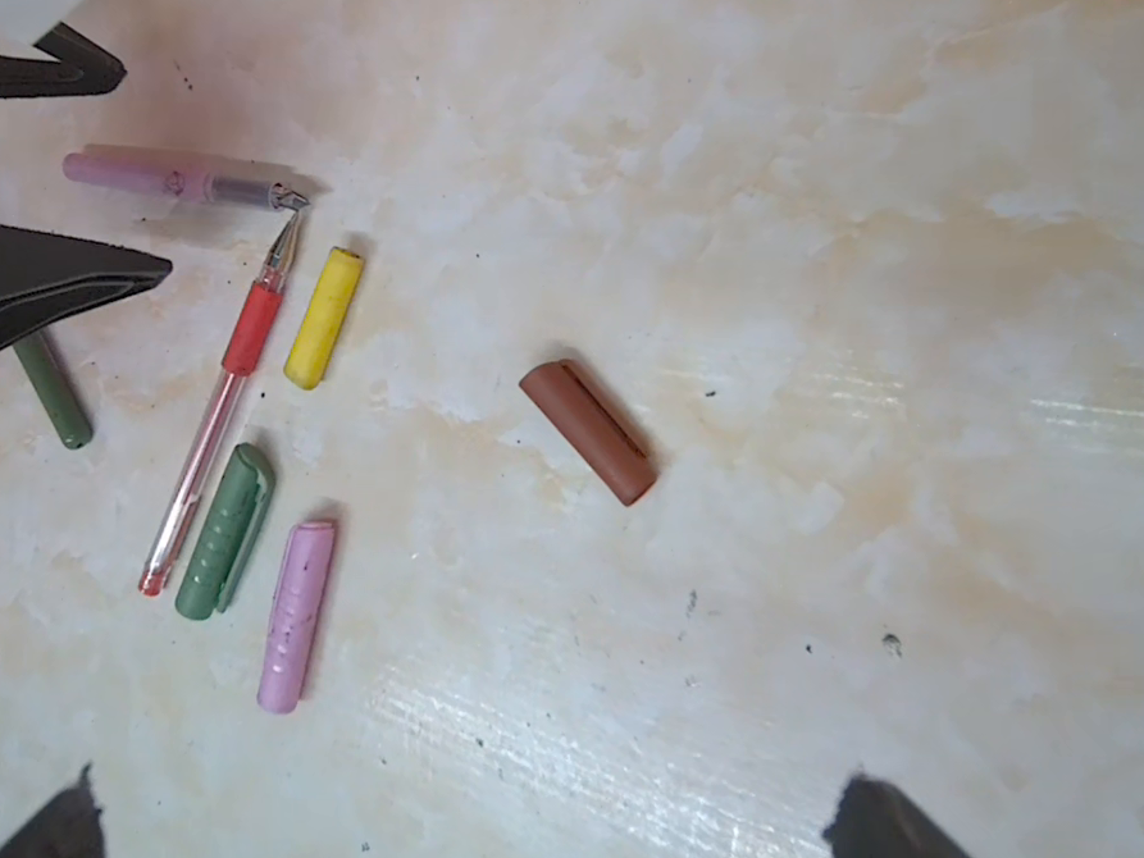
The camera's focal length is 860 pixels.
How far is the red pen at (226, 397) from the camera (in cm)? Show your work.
Real span ≈ 13.8 cm
Opposite edges: (151, 596), (297, 212)
Span in pixels = √((297 - 151)² + (596 - 212)²) = 411 px
Distance from the camera = focal length × real span / span in pixels = 860 × 13.8 / 411 = 28.9 cm
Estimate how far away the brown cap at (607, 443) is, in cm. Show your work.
Real span ≈ 4.1 cm
Opposite edges: (539, 366), (647, 489)
Span in pixels = √((647 - 539)² + (489 - 366)²) = 164 px
Distance from the camera = focal length × real span / span in pixels = 860 × 4.1 / 164 = 21.5 cm
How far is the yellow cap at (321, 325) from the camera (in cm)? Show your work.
Real span ≈ 4.2 cm
Opposite edges: (298, 384), (350, 252)
Span in pixels = √((350 - 298)² + (384 - 252)²) = 142 px
Distance from the camera = focal length × real span / span in pixels = 860 × 4.2 / 142 = 25.4 cm
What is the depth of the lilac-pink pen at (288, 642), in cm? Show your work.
Real span ≈ 5.8 cm
Opposite edges: (273, 712), (316, 520)
Span in pixels = √((316 - 273)² + (712 - 520)²) = 197 px
Distance from the camera = focal length × real span / span in pixels = 860 × 5.8 / 197 = 25.3 cm
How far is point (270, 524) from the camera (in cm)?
28.7
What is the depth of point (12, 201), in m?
0.360
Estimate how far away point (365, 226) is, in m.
0.271
